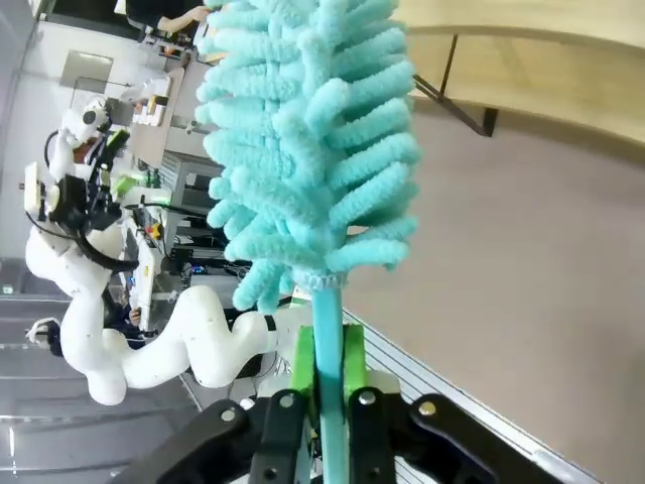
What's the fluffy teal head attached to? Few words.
A teal handle
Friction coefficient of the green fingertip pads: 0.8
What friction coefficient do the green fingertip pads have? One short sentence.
The green fingertip pads have a friction coefficient of 0.8.
How far is the point at x=42, y=391 beyond the point at x=65, y=205 as seen from the camera? Give it in centimetres. Round it.
238 cm.
Estimate how far from the lens the point at x=43, y=238 is. Give it in centimetres. Round it.
46 cm.
Judge whether the point at x=275, y=228 lies more than 20 cm away from the camera.
No.
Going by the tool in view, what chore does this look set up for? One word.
Dusting
Distance of the duster at pixel x=313, y=141 from the lens? Give it in centimetres. Round it.
10 cm.
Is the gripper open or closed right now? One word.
Closed
